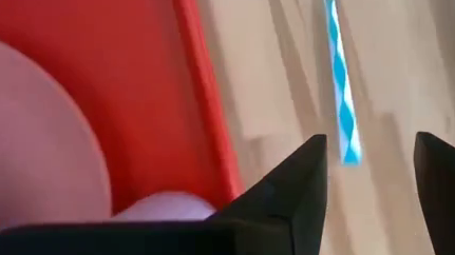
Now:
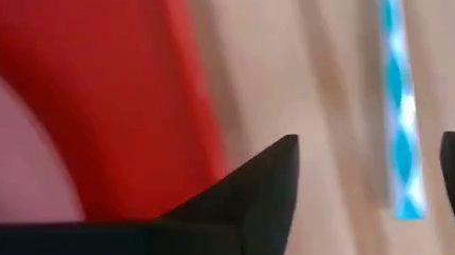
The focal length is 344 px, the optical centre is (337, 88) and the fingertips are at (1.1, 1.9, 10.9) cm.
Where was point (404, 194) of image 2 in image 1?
[347, 147]
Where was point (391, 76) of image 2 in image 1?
[336, 68]
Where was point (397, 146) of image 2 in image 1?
[342, 113]
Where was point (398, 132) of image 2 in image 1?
[342, 103]
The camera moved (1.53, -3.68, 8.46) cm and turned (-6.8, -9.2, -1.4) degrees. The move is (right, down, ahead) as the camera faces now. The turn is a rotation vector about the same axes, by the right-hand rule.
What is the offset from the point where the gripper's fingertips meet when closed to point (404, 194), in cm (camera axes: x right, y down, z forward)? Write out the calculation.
Same point in image 1: (347, 147)
Lens distortion: small
Corrected for the turn = (347, 147) rotated by (6.8, 9.2, 1.4) degrees = (402, 107)
Disparity in y = 107 - 194 = -87 px
Pixels from centre = 107 - 88 = 19 px
Depth = (focal length * move down - pixels from centre * move ahead) / disparity = (344 * (-3.68) - 19 * 8.46) / (-87) = (-1265.92 - 160.74) / (-87) = -1426.66 / (-87) = 16.4 cm
Right of the camera = (x - centre x) * depth / focal length = (404 - 337) * 16.4 / 344 = 3.2 cm
Down from the camera = (y - centre y) * depth / focal length = (194 - 88) * 16.4 / 344 = 5.1 cm
Offset = (right, down, depth) - fingertips = (3.2, 5.1, 16.4) - (1.1, 1.9, 10.9) = (2.1, 3.2, 5.5) cm
Would the fingertips close on that exact spot? no
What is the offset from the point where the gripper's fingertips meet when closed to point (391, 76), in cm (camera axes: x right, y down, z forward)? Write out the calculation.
Same point in image 1: (336, 68)
Lens distortion: small
Corrected for the turn = (336, 68) rotated by (6.8, 9.2, 1.4) degrees = (393, 27)
Disparity in y = 27 - 76 = -49 px
Pixels from centre = 27 - 88 = -61 px
Depth = (focal length * move down - pixels from centre * move ahead) / disparity = (344 * (-3.68) - (-61) * 8.46) / (-49) = (-1265.92 - (-516.06)) / (-49) = -749.86 / (-49) = 15.3 cm
Right of the camera = (x - centre x) * depth / focal length = (391 - 337) * 15.3 / 344 = 2.4 cm
Down from the camera = (y - centre y) * depth / focal length = (76 - 88) * 15.3 / 344 = -0.5 cm
Offset = (right, down, depth) - fingertips = (2.4, -0.5, 15.3) - (1.1, 1.9, 10.9) = (1.3, -2.4, 4.4) cm
Would the fingertips close on that exact spot? no
